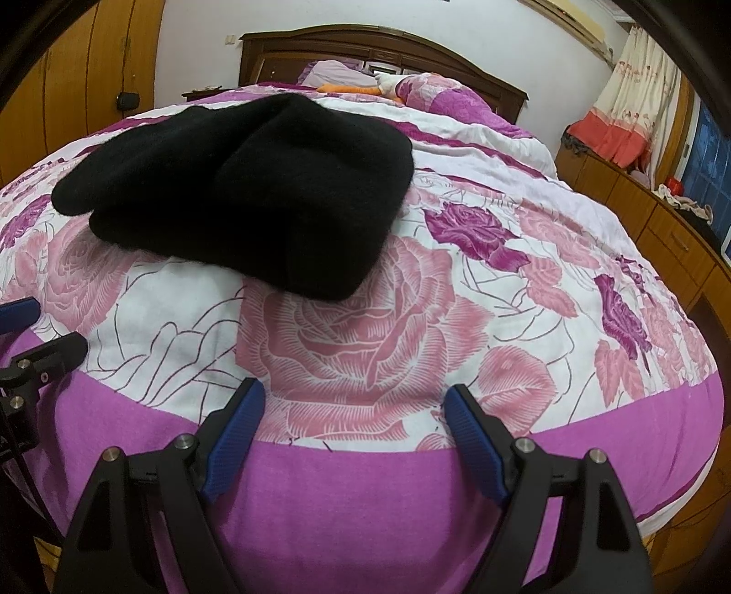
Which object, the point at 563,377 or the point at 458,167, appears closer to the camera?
the point at 563,377

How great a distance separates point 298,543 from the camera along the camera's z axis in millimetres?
77

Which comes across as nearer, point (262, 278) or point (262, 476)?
point (262, 476)

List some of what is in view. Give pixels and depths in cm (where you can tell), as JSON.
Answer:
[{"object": "curtain", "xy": [635, 99]}, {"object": "garment", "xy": [256, 183], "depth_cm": 11.1}, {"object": "low wooden cabinet", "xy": [648, 214]}]

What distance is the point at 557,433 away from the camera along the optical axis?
0.110 meters

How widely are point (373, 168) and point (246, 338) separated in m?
0.112

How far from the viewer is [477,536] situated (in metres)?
0.082

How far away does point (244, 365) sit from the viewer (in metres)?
0.133

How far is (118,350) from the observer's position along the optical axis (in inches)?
4.53

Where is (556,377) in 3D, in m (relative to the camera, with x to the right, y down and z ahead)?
(0.122, 0.038, 0.132)

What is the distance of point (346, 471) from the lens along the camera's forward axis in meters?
0.101

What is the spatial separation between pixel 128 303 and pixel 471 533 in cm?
21.2

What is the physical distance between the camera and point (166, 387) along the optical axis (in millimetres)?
115

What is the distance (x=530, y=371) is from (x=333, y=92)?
1.592 m

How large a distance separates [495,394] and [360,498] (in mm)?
86

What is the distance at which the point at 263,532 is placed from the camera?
7.8 cm

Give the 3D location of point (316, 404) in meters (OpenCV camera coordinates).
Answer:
(-0.017, 0.042, 0.125)

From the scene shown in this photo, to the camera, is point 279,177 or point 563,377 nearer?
point 279,177
